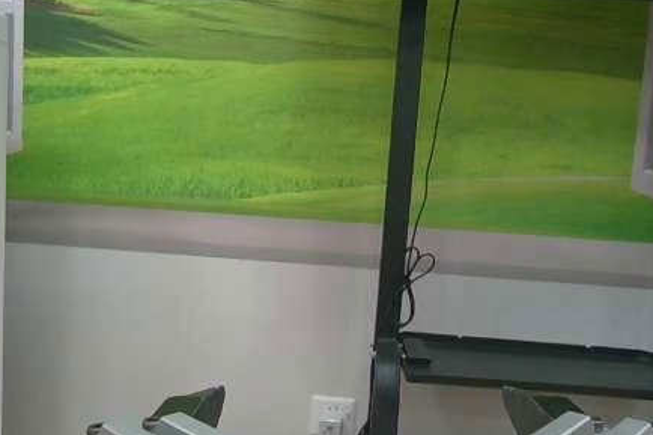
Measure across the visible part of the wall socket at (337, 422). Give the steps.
True span ≈ 8.9 cm
Edge pixels: (309, 422), (354, 422)
Span in the image = 354 - 309 = 45 px
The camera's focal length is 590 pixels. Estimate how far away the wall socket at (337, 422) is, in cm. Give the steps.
Distance = focal length · true span / span in the image = 590 · 8.9 / 45 = 116.7 cm
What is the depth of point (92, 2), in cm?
112.3
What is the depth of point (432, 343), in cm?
102.0
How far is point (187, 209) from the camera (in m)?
1.15
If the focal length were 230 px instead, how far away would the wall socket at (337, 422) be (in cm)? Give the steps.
Distance = focal length · true span / span in the image = 230 · 8.9 / 45 = 45.5 cm
